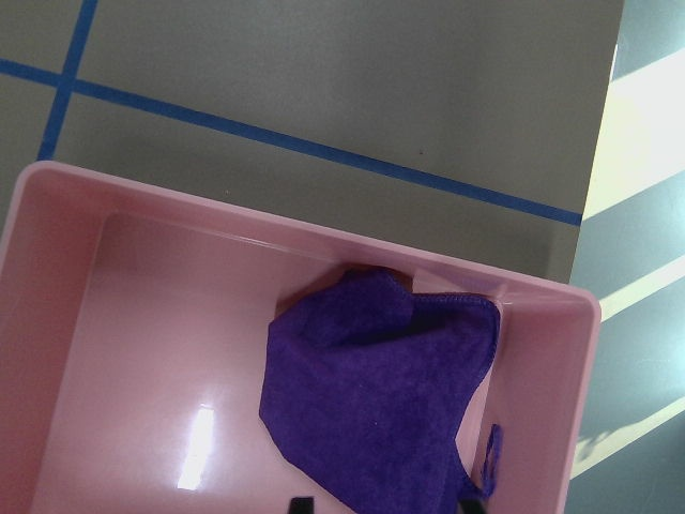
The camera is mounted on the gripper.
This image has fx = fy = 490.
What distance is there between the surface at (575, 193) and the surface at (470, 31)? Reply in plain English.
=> Straight line: 155 mm.
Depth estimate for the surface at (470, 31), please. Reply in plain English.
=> Depth: 395 mm.
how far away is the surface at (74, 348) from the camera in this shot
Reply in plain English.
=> It's roughly 341 mm from the lens.
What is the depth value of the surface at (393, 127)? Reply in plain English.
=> It's roughly 383 mm from the lens.
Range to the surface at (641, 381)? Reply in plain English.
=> The surface at (641, 381) sits about 1130 mm away.
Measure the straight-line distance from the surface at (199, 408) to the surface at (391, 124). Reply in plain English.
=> That's roughly 254 mm.
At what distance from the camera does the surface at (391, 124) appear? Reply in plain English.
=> 383 mm, roughly.
